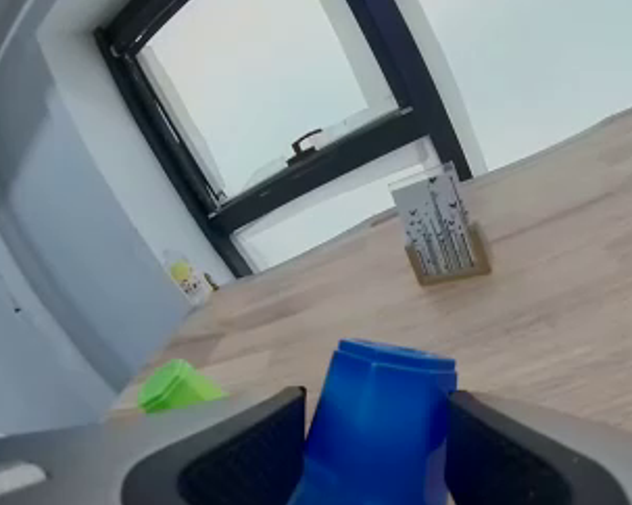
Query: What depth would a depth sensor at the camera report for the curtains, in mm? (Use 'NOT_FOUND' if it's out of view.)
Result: NOT_FOUND
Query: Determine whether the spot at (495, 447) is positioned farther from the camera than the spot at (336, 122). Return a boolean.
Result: false
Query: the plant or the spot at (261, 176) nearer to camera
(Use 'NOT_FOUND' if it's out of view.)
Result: NOT_FOUND
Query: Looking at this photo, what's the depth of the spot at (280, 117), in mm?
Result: 1042 mm
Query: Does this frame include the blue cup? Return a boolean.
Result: true
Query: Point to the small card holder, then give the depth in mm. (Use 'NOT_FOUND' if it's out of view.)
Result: (441, 230), 371 mm
